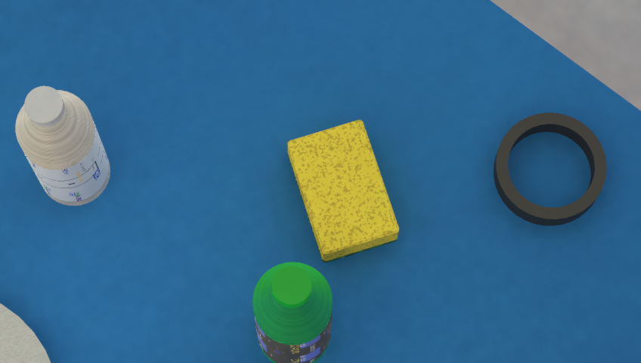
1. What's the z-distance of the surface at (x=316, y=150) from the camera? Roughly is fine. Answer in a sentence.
As far as I can tell, the surface at (x=316, y=150) is 1.6m from the camera.
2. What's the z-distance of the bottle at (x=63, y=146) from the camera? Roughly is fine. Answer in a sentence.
As far as I can tell, the bottle at (x=63, y=146) is 1.5m from the camera.
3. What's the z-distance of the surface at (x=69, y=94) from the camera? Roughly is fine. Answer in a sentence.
As far as I can tell, the surface at (x=69, y=94) is 1.5m from the camera.
